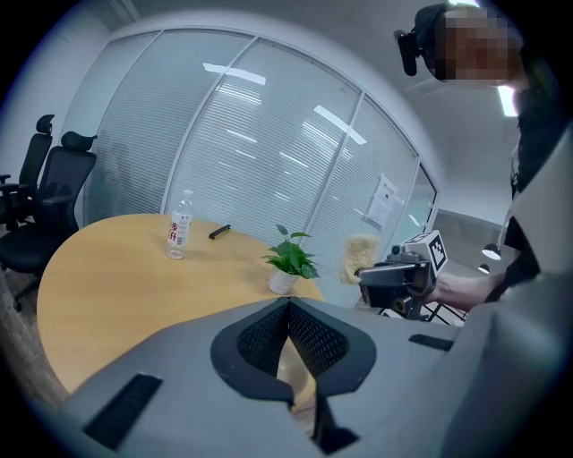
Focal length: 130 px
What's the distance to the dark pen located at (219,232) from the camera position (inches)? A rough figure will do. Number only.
28

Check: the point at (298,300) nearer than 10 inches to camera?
Yes.

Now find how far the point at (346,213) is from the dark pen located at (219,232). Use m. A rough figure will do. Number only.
1.02

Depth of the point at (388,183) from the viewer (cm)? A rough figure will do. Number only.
117

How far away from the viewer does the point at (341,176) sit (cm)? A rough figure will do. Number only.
105

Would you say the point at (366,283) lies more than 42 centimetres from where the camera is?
No.

